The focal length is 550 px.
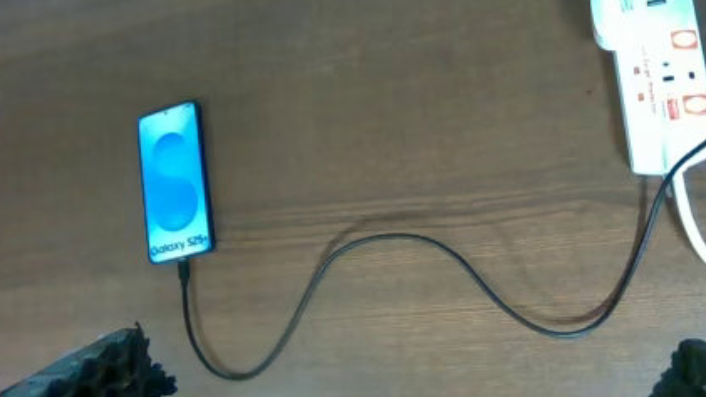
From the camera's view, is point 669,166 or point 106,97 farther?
point 106,97

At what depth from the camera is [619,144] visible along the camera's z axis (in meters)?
0.431

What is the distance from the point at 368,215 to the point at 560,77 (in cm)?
21.3

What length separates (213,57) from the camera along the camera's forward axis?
593 mm

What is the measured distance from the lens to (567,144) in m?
0.447

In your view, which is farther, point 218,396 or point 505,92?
point 218,396

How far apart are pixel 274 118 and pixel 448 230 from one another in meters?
0.211

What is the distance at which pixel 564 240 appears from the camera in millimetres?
440

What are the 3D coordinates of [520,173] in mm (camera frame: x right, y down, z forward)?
(146, -22, 459)

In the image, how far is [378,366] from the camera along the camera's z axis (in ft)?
1.598

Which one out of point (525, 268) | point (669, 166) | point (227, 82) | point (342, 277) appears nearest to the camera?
point (669, 166)

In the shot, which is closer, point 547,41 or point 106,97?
point 547,41

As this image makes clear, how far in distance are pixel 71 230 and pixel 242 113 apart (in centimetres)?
23.6

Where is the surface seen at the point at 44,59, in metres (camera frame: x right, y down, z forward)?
(-0.367, -0.168, 0.684)

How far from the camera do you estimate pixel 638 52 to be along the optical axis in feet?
1.345

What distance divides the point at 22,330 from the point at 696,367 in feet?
2.297

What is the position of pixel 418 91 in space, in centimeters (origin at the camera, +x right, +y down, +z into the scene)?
(6.2, -10.1, 50.2)

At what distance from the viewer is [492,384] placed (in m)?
0.449

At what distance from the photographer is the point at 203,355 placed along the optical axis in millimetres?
552

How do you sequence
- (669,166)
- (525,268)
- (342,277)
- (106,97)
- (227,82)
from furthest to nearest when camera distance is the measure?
(106,97)
(227,82)
(342,277)
(525,268)
(669,166)

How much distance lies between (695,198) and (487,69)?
0.205 m

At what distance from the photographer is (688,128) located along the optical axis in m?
0.392

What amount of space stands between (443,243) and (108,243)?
36.3 cm
